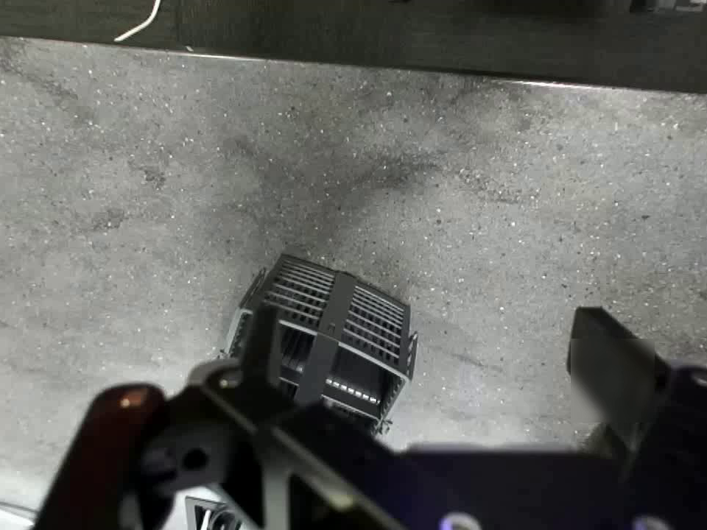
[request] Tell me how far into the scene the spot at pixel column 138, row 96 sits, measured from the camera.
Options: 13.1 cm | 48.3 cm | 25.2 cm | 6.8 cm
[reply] 48.3 cm
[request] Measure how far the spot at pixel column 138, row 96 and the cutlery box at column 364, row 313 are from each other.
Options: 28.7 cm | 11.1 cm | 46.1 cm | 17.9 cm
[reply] 28.7 cm
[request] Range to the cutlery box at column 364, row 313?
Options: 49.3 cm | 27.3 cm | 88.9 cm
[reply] 49.3 cm
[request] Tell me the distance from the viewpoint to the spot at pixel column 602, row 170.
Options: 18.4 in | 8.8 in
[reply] 18.4 in
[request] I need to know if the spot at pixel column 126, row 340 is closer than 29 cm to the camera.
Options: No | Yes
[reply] No
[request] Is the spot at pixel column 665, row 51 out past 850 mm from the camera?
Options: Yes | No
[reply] No
